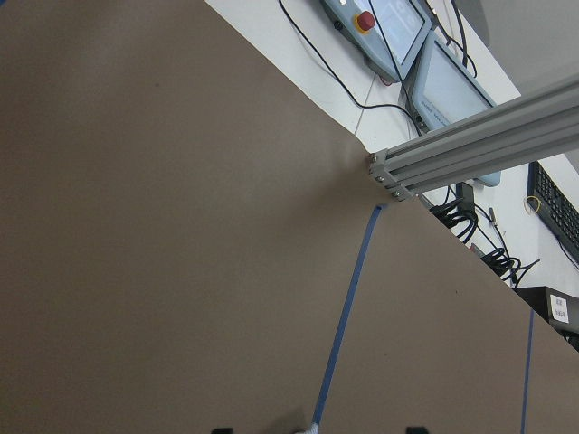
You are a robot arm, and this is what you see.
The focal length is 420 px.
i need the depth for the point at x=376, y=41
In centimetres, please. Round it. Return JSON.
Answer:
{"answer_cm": 71}
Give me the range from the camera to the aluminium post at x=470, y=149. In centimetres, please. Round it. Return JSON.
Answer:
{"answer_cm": 42}
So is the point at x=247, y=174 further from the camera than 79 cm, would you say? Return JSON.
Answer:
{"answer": false}
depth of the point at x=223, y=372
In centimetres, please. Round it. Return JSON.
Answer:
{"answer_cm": 35}
